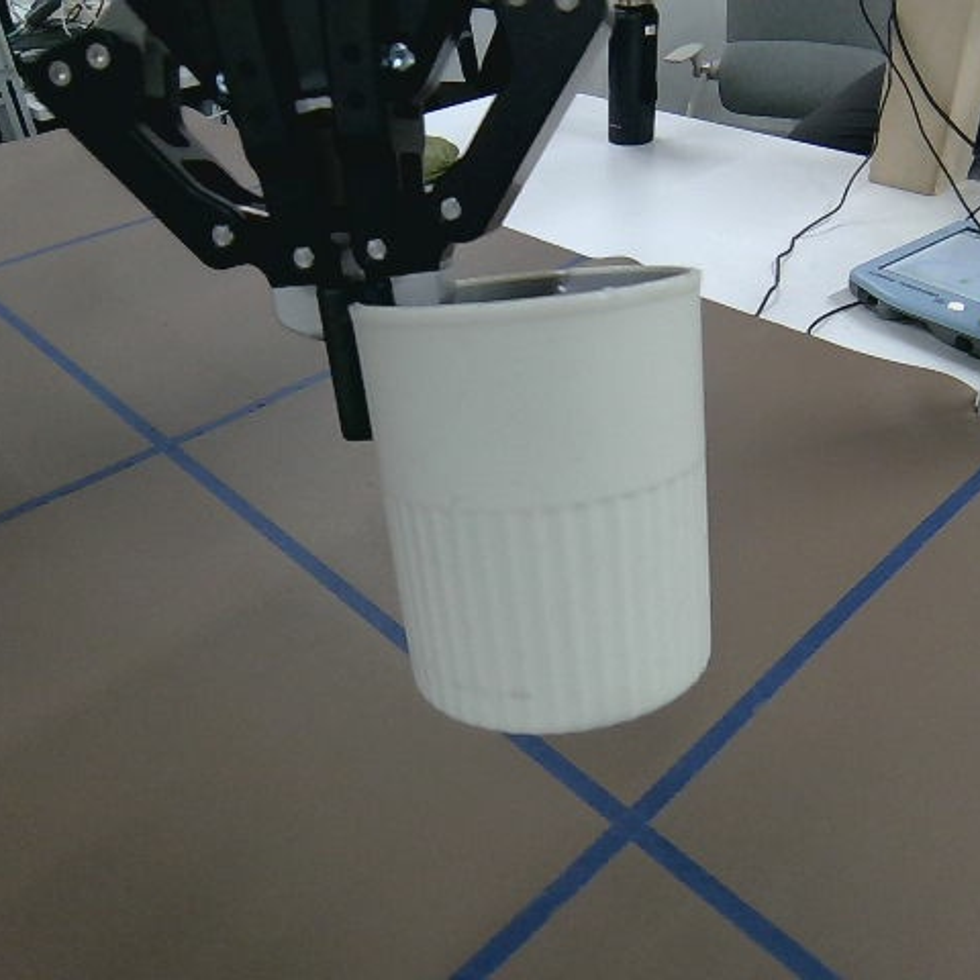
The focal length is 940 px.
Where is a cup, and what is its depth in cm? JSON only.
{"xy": [535, 399], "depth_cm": 21.0}
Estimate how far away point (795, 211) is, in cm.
118.1
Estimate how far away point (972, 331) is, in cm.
85.0
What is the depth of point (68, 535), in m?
0.54
